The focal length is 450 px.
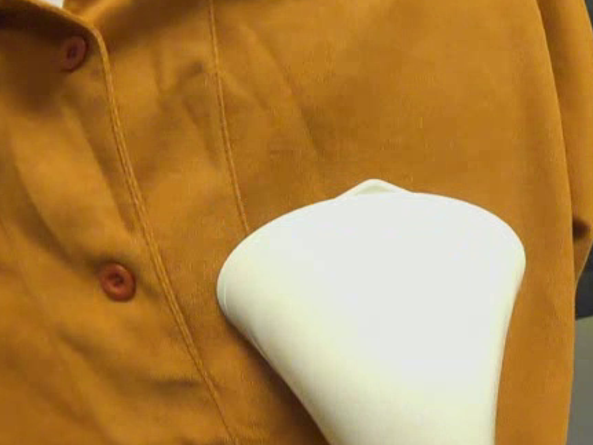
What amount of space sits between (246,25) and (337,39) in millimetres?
33

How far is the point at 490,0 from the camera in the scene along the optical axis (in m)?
0.145

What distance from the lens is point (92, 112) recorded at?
0.145 m

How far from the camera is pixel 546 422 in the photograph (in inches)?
6.39

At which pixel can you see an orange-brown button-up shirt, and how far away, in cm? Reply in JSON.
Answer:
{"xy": [94, 200], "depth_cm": 15.0}

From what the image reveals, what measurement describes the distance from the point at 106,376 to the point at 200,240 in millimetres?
77

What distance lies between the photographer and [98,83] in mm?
142

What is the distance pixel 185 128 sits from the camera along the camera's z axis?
0.495ft

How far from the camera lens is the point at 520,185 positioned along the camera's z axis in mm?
153

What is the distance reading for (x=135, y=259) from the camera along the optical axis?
155 mm

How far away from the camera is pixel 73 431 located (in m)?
0.170

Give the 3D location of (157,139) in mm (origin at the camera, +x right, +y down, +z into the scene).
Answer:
(-50, -34, 150)

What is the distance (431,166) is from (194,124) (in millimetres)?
85

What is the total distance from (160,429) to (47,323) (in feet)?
0.228

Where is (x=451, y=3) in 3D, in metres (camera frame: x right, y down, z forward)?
(0.049, -0.098, 0.145)

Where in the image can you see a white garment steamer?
(390, 338)
